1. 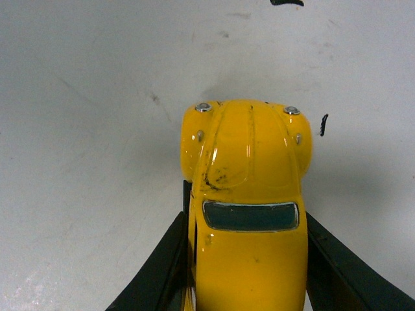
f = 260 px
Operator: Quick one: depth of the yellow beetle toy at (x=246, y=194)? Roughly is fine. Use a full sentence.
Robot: Relative to the camera, the yellow beetle toy at (x=246, y=194) sits at a depth of 8 cm.
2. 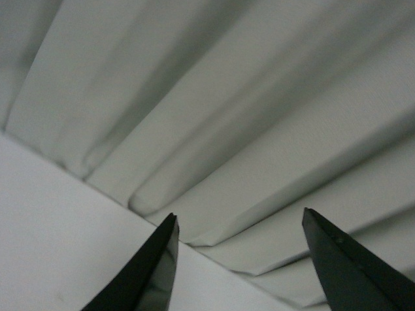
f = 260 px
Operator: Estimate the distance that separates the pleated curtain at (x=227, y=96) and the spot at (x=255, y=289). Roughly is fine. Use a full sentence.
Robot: As the crow flies, the pleated curtain at (x=227, y=96) to the spot at (x=255, y=289) is 49 cm.
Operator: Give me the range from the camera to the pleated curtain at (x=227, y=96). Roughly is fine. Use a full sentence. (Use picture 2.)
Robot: The z-distance from the camera to the pleated curtain at (x=227, y=96) is 29 cm.
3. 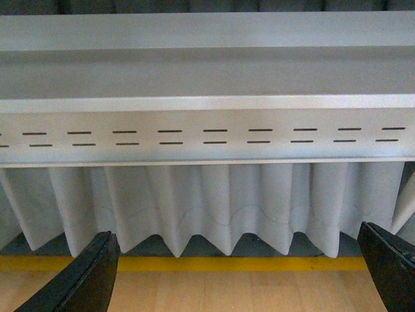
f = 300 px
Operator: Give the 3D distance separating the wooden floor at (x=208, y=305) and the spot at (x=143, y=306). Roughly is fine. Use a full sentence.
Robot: The real-world distance between the wooden floor at (x=208, y=305) and the spot at (x=143, y=306) is approximately 16 cm.
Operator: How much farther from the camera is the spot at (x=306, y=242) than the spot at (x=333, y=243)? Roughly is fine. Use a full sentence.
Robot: The difference in camera distance, the spot at (x=306, y=242) minus the spot at (x=333, y=243), is 11 cm.
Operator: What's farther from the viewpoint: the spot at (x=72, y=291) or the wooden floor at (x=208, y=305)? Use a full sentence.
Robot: Looking at the spot at (x=72, y=291) and the wooden floor at (x=208, y=305), the one further back is the wooden floor at (x=208, y=305).
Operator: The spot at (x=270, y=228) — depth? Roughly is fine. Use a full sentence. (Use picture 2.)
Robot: The camera is separated from the spot at (x=270, y=228) by 42 cm.
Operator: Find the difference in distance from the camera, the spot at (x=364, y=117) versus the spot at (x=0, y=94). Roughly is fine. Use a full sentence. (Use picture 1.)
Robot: Relative to the camera, the spot at (x=364, y=117) is deeper than the spot at (x=0, y=94) by 2 cm.
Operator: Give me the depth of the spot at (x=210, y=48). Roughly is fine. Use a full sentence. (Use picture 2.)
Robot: Measured from the camera, the spot at (x=210, y=48) is 29 cm away.
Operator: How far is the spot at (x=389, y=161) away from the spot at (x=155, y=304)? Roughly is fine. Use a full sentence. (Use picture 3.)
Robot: The 3D distance between the spot at (x=389, y=161) and the spot at (x=155, y=304) comes to 63 cm.
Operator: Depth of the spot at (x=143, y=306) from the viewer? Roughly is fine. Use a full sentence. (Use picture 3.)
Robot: The spot at (x=143, y=306) is at a depth of 70 cm.
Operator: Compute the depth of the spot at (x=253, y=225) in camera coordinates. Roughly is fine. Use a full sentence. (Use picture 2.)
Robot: The range from the camera to the spot at (x=253, y=225) is 45 cm.
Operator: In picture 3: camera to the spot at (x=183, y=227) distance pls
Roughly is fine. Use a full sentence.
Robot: The spot at (x=183, y=227) has a depth from the camera of 73 cm.
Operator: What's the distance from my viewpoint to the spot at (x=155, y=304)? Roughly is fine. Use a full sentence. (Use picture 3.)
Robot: As far as I can tell, the spot at (x=155, y=304) is 70 cm from the camera.
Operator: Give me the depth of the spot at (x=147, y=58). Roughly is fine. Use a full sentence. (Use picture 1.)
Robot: The distance from the camera to the spot at (x=147, y=58) comes out to 11 cm.
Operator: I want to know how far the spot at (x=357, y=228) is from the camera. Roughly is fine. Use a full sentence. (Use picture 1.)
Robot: The spot at (x=357, y=228) has a depth from the camera of 12 cm.
